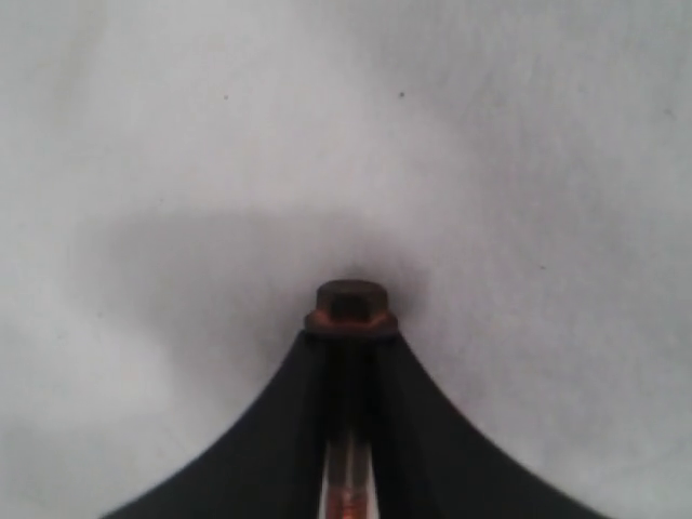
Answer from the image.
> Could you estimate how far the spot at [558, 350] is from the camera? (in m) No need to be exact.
0.11 m, roughly.
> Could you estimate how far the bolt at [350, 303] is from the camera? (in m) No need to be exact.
0.11 m, roughly.
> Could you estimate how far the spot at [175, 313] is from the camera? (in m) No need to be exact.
0.14 m, roughly.
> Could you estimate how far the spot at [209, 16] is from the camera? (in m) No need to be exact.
0.13 m, roughly.
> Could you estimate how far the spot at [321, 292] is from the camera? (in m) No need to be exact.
0.12 m, roughly.
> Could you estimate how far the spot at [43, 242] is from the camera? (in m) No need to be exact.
0.15 m, roughly.
